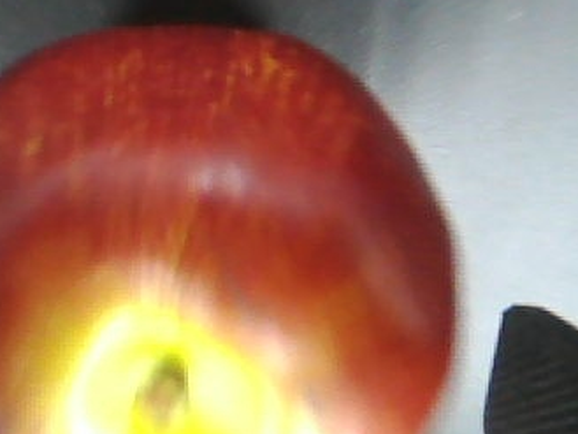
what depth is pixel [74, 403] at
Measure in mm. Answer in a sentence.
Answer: From the viewpoint of this photo, pixel [74, 403] is 106mm away.
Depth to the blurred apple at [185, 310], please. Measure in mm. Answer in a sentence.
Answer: The distance from the camera to the blurred apple at [185, 310] is 103mm.
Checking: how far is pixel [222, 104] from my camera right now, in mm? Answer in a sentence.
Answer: The camera sees pixel [222, 104] at a depth of 109mm.
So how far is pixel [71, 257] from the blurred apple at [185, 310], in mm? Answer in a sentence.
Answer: The distance from pixel [71, 257] to the blurred apple at [185, 310] is 15mm.
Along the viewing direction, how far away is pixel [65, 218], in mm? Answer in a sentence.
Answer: Pixel [65, 218] is at a depth of 103mm.
